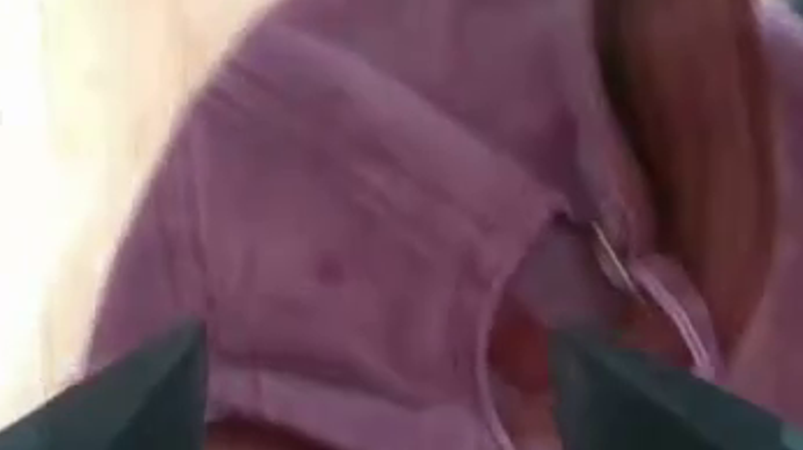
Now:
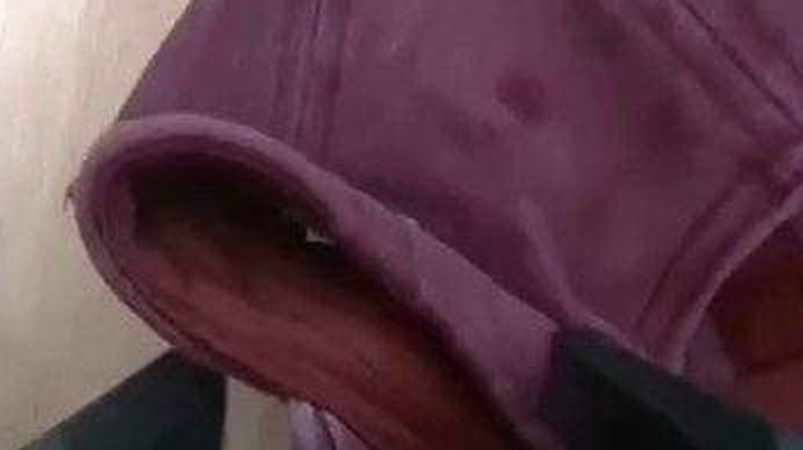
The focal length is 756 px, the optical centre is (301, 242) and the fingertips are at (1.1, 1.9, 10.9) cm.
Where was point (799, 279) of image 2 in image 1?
[531, 326]
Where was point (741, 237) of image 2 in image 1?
[478, 315]
